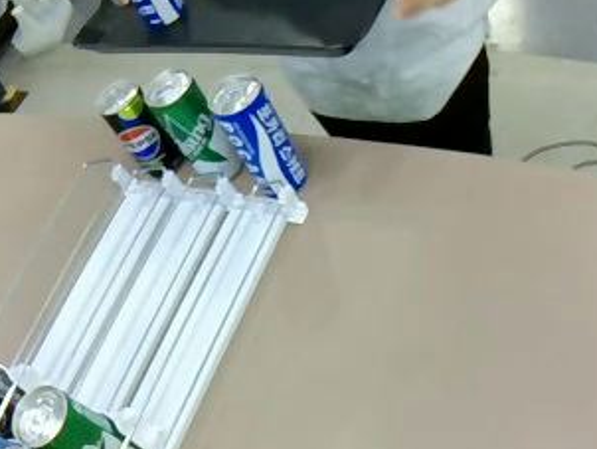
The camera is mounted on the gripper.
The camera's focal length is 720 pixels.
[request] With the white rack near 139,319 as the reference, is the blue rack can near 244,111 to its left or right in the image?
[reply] right
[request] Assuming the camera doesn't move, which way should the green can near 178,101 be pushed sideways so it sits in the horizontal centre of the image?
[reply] right
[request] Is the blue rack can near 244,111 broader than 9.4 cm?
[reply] no
